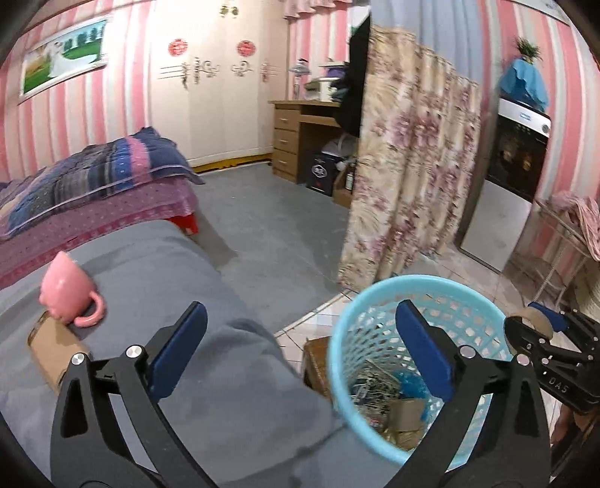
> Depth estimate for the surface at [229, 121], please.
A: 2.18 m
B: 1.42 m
A: 2.18 m
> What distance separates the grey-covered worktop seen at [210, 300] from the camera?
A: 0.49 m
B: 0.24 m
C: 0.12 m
B: 0.24 m
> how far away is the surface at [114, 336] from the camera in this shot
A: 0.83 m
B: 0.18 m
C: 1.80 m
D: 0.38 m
B: 0.18 m
